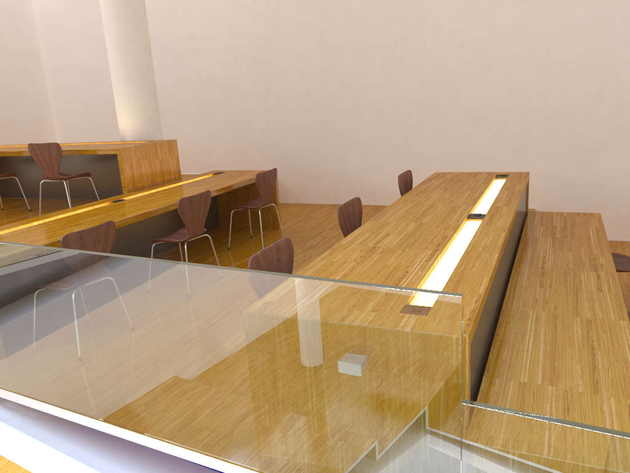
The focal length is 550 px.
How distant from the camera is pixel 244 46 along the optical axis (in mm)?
6661

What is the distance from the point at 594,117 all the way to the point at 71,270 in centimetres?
504

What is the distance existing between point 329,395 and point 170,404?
2.42ft

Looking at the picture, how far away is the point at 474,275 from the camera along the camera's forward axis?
2093mm

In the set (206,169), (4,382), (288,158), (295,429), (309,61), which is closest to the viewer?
(295,429)

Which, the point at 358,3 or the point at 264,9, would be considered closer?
the point at 358,3

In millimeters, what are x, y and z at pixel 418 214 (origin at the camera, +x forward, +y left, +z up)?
(3165, -598, 127)

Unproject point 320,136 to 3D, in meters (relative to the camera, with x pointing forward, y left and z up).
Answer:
(6.56, -0.06, 1.20)

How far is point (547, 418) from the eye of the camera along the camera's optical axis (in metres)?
1.43

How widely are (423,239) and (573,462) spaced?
136 centimetres

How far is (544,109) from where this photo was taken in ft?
18.1

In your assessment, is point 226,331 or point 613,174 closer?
point 226,331

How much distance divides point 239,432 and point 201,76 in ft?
19.2

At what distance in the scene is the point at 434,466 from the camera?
5.32 feet

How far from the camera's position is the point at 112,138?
7.87m

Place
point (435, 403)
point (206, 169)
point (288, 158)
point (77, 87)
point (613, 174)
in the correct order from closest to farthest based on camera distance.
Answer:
point (435, 403)
point (613, 174)
point (288, 158)
point (206, 169)
point (77, 87)

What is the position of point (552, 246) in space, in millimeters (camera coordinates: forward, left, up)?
(3448, -1499, -64)

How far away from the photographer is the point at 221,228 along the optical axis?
583 centimetres

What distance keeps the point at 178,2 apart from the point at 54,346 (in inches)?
223

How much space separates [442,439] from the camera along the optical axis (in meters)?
1.59

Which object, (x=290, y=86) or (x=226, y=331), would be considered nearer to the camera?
(x=226, y=331)

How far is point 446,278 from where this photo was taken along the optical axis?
2.15 metres

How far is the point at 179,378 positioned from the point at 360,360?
784 mm
